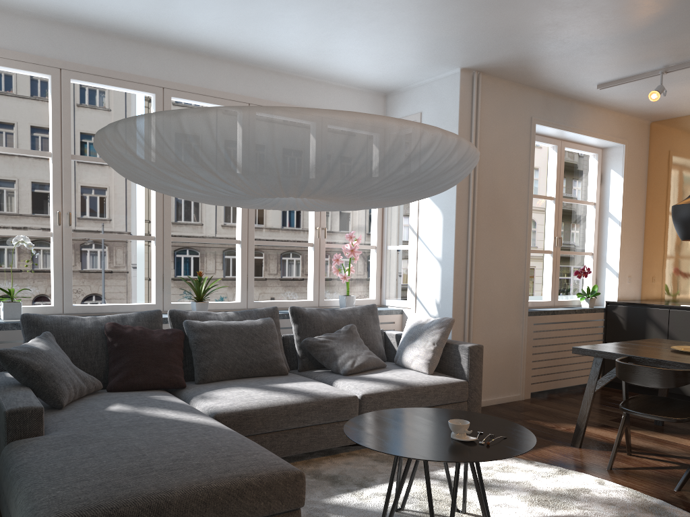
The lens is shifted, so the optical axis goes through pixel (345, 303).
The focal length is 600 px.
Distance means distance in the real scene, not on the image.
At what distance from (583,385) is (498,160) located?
262 centimetres

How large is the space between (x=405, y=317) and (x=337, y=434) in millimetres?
1986

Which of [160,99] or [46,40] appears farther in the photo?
[160,99]

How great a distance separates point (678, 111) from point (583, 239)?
47560 millimetres

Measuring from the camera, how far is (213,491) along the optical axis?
2116mm

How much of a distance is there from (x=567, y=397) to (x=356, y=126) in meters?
4.61

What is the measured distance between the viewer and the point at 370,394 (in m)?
3.73

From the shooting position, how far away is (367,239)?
178ft

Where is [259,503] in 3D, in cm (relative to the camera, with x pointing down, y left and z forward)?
(74, 31, 220)

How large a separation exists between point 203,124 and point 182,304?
3.03 metres

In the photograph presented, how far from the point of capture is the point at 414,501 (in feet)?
9.94

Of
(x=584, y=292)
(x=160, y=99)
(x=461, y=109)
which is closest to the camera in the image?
(x=160, y=99)

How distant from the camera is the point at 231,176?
1.90m

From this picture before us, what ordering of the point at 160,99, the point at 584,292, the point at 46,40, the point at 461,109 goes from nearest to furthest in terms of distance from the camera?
the point at 46,40
the point at 160,99
the point at 461,109
the point at 584,292

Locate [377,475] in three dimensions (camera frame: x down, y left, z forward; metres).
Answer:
(0.98, -0.19, 3.39)

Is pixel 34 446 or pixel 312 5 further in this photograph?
pixel 312 5

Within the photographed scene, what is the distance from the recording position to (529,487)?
325 centimetres

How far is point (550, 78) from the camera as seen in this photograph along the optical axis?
195 inches

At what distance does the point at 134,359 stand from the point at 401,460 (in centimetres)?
174

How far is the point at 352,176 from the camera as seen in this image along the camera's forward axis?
1.90 m

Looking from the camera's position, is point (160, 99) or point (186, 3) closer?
point (186, 3)

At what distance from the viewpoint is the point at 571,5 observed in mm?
3582

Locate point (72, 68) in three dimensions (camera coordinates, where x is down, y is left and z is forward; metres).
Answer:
(-1.58, 1.84, 4.02)
